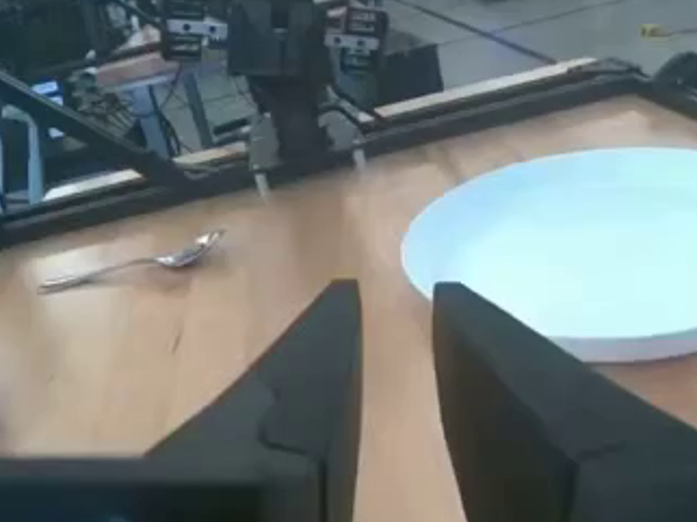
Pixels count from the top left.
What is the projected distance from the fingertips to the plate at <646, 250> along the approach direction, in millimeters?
Roughly 331 mm ahead of the tips.

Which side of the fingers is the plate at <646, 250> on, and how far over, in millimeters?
About 193 mm to the right.

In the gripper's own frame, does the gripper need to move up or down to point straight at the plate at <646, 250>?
You'd move down.

